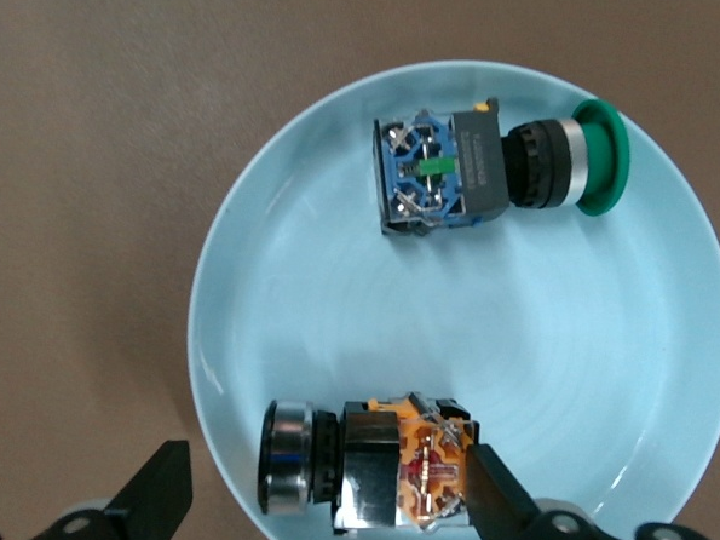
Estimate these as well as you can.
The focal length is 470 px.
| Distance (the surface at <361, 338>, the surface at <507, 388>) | 57 mm |
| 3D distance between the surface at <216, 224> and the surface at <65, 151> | 69 mm |
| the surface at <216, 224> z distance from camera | 149 mm |
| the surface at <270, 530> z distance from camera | 150 mm |
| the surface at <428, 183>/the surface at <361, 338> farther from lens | the surface at <361, 338> |
